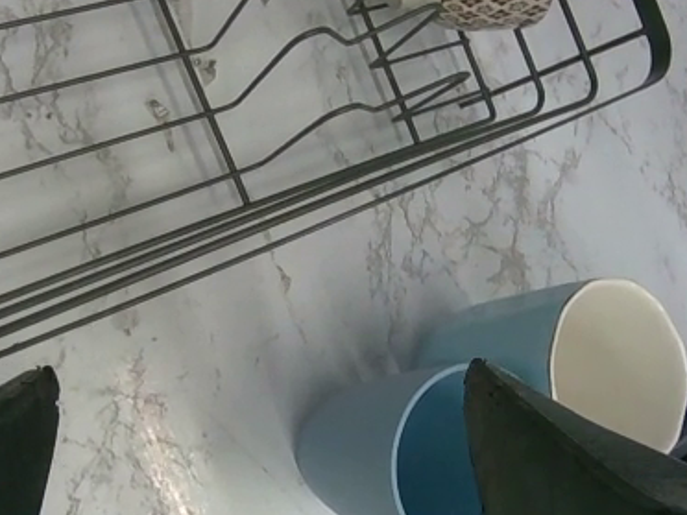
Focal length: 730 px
What's the range from the camera to pixel x=464, y=152?
a) 13.0cm b) 23.9cm c) 43.9cm
c) 43.9cm
What's the 3D distance pixel x=464, y=152 to pixel x=301, y=499?
a) 22.1cm b) 98.7cm c) 46.7cm d) 208.4cm
a) 22.1cm
Give me the depth of pixel x=388, y=499.
a) 8.2cm b) 12.0cm c) 17.5cm d) 25.4cm
d) 25.4cm
From the camera, how far is pixel x=119, y=493?
a) 30.1cm b) 65.9cm
a) 30.1cm
please estimate depth for pixel x=279, y=501
a) 22.8cm b) 15.3cm c) 33.9cm
c) 33.9cm
what is distance of pixel x=301, y=499 to the camera
a) 124.0cm b) 235.1cm c) 65.4cm d) 34.5cm
d) 34.5cm
What's the camera's distance to pixel x=113, y=109?
a) 65.9cm b) 33.1cm
b) 33.1cm
I want to know how far pixel x=224, y=506 is from the camera.
a) 17.8cm b) 32.4cm
b) 32.4cm
